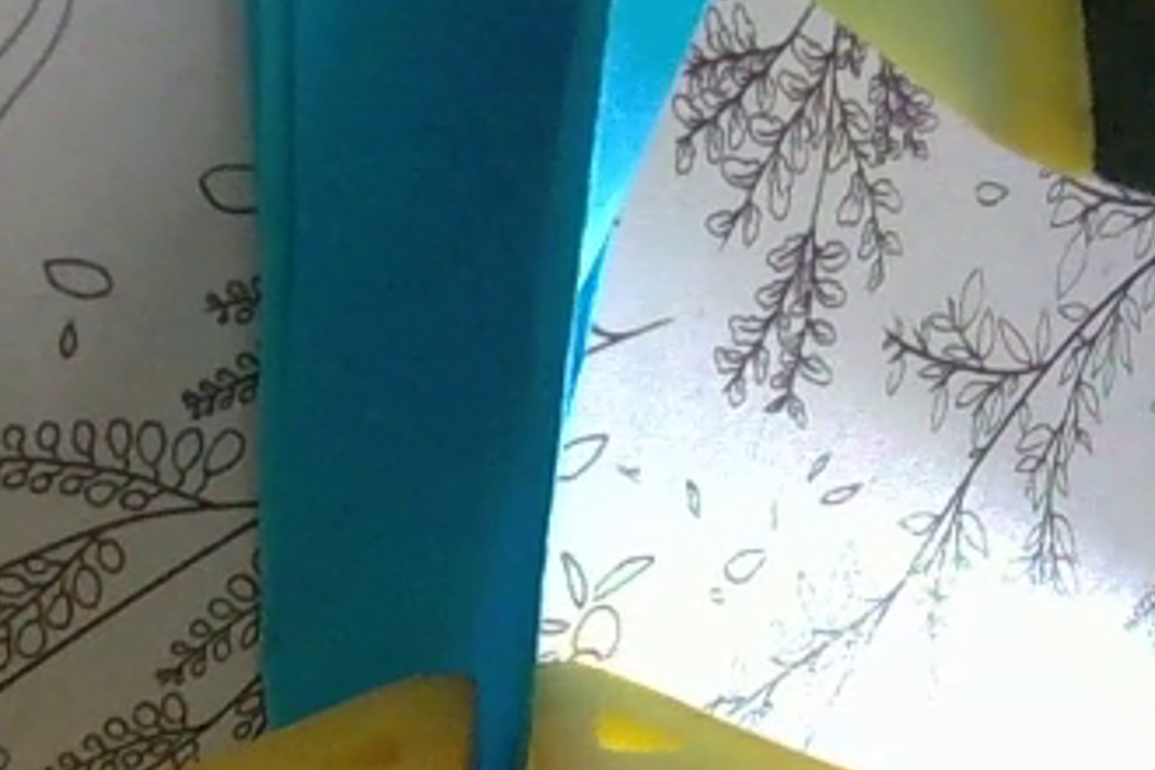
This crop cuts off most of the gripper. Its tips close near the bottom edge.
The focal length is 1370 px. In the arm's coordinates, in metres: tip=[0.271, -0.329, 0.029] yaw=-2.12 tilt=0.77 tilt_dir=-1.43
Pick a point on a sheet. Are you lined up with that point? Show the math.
Sheet: pixel (432, 99)
Spot straight below the gripper: (404, 689)
Error right in the image ≈ -0.003 m
Error up in the image ≈ 0.044 m
Image right, in the arm's axes = (cos(yaw), sin(yaw)) = (cos(-2.12), sin(-2.12)) = (-0.522, -0.853)
Image up, in the arm's axes = (-sin(yaw), cos(yaw)) = (0.853, -0.522)
Move = error right · image right + error up · image up = -0.003 · (-0.522, -0.853) + 0.044 · (0.853, -0.522) = (0.039, -0.020) m
Target = tip + move = (0.271, -0.329) + (0.039, -0.020) = (0.310, -0.349) m
Distance to move = √(0.039² + (-0.020)²) = 0.044 m
Lined up (within 0.02 m)? 0.044 ≥ 0.02, so no
